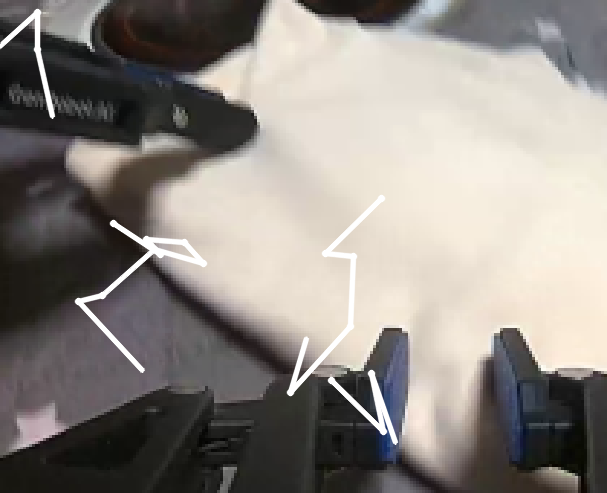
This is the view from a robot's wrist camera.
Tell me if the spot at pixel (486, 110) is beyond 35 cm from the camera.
No.
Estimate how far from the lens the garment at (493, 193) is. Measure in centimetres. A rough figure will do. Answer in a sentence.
It's about 21 cm away.
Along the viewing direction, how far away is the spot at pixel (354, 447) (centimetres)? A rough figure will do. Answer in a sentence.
It's about 10 cm away.
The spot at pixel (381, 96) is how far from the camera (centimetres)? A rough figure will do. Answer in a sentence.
I'd say 26 cm.
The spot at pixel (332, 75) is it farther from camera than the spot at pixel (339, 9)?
No.
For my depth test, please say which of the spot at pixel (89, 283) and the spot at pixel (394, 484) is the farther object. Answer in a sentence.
It's the spot at pixel (89, 283).
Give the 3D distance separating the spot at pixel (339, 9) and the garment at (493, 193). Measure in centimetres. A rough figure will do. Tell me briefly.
approx 23 cm
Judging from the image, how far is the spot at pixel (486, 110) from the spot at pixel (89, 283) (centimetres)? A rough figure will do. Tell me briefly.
Somewhere around 16 cm.
